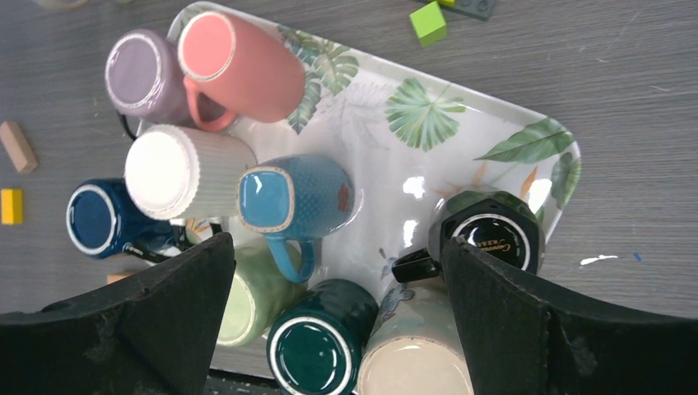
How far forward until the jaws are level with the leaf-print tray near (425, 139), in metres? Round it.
0.18
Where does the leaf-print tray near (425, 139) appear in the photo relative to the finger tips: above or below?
above
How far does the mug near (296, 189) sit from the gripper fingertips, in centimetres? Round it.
12
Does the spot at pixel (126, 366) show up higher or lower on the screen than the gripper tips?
lower
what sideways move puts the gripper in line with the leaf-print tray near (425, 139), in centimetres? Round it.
8 to the right
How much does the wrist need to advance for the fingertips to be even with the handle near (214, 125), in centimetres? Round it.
22
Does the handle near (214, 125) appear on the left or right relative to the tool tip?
left
